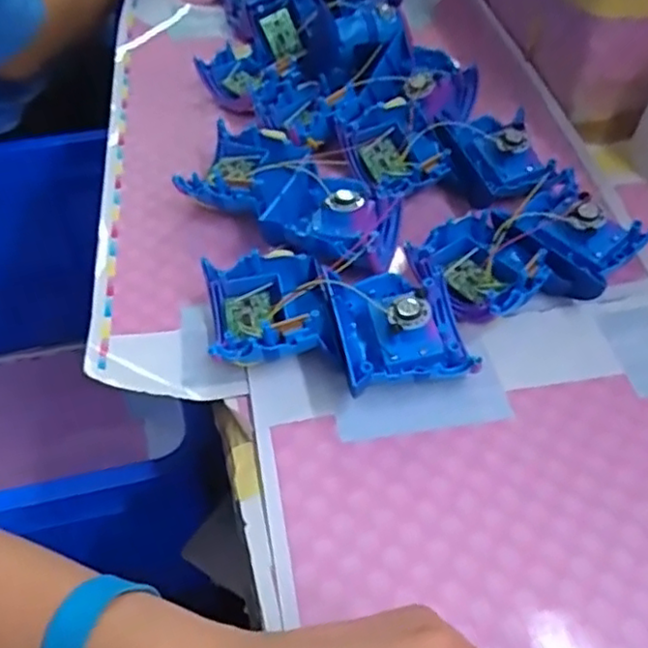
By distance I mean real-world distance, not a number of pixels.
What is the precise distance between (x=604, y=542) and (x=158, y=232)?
0.376 metres

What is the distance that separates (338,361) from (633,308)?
0.710 feet

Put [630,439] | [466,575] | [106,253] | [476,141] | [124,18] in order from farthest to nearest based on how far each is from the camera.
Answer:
[124,18] > [476,141] > [106,253] > [630,439] > [466,575]

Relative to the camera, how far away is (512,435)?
39.5 cm

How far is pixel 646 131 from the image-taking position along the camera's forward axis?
1.840 feet

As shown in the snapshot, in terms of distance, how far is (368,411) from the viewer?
0.402m

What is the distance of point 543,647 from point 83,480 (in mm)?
336

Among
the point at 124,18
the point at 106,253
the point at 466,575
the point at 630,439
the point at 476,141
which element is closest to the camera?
the point at 466,575

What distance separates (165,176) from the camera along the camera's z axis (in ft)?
1.827

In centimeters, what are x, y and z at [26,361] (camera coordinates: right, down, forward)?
(-43.9, 5.5, 96.8)

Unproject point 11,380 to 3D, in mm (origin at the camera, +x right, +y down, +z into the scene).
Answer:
(-459, 83, 961)

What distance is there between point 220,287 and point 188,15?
1.429ft

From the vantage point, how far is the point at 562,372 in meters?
0.427

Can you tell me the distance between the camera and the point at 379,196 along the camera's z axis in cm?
49.7

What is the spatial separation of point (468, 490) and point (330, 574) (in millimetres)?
92

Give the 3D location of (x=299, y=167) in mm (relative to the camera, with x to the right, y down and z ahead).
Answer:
(-19, -120, 505)

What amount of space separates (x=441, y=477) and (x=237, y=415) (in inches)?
5.04

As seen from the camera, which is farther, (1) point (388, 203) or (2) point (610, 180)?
(2) point (610, 180)

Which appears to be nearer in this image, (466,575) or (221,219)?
(466,575)

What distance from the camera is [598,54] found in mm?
549

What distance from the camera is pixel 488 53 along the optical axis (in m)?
0.716

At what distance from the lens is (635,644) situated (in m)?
0.315

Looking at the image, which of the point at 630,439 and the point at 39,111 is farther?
the point at 39,111
